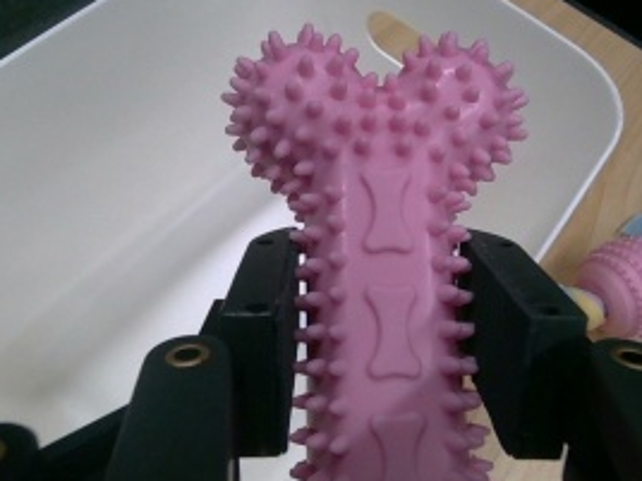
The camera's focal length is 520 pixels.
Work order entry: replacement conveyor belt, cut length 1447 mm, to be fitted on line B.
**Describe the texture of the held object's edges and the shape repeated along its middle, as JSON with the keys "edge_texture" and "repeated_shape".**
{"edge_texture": "rounded spikes or nubs", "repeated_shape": "small bone-like outline"}

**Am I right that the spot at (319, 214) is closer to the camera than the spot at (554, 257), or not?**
Yes.

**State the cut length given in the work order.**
1447 mm

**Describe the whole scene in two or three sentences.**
A black two-jawed gripper holds a pink, bone-shaped toy covered in small nubs. Behind it is a large white container with a cut-out near its rim, resting on a light wood-look surface. Another pink object, with a yellowish part, is partly visible at the right edge.

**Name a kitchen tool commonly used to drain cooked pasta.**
A colander

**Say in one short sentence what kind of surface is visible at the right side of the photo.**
It is a light brown surface with a wood-grain look.

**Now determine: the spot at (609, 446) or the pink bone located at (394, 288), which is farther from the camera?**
The pink bone located at (394, 288).

